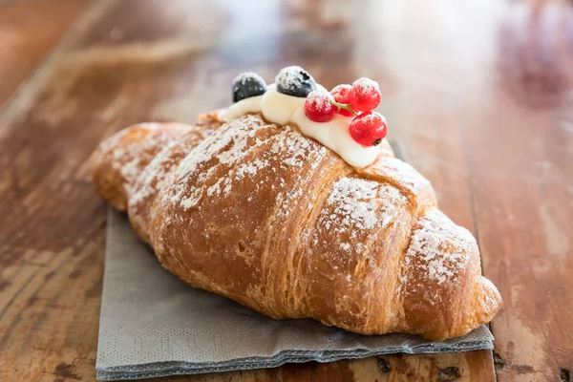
Planning a pinch grasp on the blueberry at pixel (295,81): how wide is it?
That'd be about 1.5 cm.

What's your best estimate of how long the croissant at pixel (297,225) is?
It measures roughly 14.8 cm.

From where this photo was taken, how far away is the croissant at pixel (297,225)?
About 33.7 cm.

Estimate, in the real 3D scene, the distance from the blueberry at pixel (295,81) to the white cream filling at pixel (308,128).
2.1 cm or so.

Could you estimate how far the blueberry at pixel (295,81) is from the camera?
It's about 36.3 cm away.

